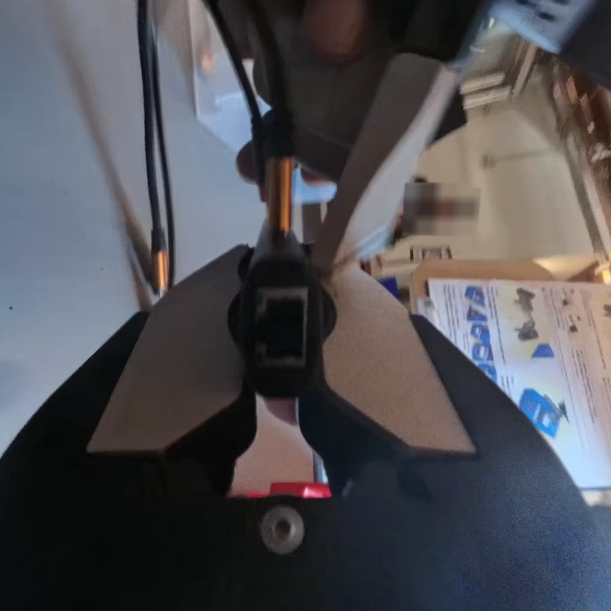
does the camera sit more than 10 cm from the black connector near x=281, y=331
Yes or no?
no
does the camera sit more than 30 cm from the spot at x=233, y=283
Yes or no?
no
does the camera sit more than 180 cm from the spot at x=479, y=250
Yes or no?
yes
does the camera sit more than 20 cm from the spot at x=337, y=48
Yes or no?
no
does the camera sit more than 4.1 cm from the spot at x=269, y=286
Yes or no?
yes
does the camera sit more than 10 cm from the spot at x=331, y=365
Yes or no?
no
